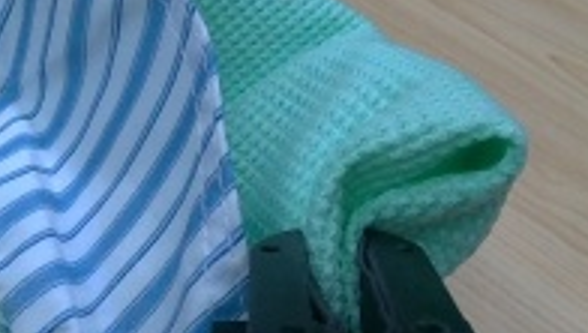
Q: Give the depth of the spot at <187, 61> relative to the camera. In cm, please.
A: 11.4 cm
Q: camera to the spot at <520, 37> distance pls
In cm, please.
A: 31.7 cm
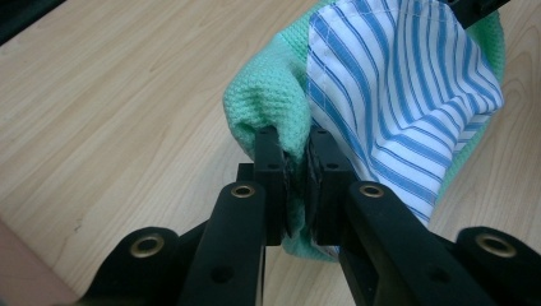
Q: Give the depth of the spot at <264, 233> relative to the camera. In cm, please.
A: 6.7 cm
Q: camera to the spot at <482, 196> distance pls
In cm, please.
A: 19.7 cm
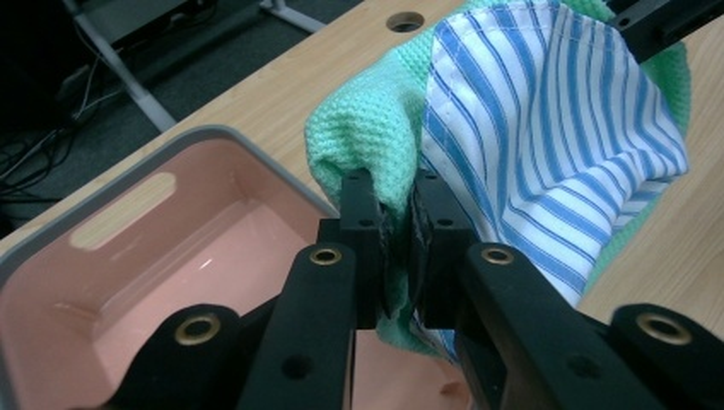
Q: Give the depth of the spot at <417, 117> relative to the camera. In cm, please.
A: 11.3 cm
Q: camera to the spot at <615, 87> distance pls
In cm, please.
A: 13.1 cm
